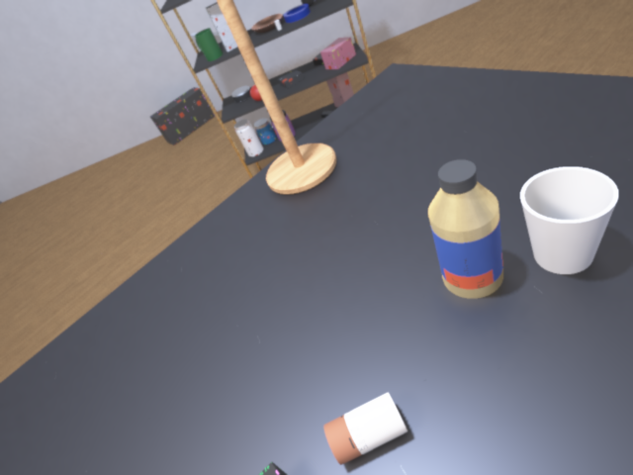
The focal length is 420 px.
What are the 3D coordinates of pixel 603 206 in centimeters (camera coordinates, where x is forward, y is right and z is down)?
(36.8, 25.4, -2.8)

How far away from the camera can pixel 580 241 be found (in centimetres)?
35.8

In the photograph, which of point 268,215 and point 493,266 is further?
point 268,215

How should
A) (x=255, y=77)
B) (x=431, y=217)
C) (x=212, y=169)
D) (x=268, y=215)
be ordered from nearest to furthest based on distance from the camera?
(x=431, y=217), (x=255, y=77), (x=268, y=215), (x=212, y=169)

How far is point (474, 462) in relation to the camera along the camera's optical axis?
31.6cm

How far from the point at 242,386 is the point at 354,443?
15.1 centimetres

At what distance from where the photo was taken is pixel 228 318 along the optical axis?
511 millimetres

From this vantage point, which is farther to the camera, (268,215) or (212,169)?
(212,169)

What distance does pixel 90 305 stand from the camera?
1.898 meters

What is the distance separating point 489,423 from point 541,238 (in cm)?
16.7

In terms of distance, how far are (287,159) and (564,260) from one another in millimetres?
451

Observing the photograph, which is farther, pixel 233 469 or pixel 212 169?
pixel 212 169

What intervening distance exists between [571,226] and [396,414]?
0.689ft

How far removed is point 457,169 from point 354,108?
47.5 cm

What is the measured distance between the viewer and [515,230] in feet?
1.493

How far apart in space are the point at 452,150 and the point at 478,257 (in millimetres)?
263

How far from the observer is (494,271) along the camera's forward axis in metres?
0.392

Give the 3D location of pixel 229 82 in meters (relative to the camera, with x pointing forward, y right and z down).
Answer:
(2.350, -0.489, -0.875)

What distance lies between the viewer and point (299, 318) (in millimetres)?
473

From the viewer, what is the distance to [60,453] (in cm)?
45.5

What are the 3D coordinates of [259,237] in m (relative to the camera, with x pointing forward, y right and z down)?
(0.604, -0.083, -0.001)

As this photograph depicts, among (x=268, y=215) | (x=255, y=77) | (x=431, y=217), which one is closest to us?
(x=431, y=217)

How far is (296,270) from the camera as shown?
52.9 cm
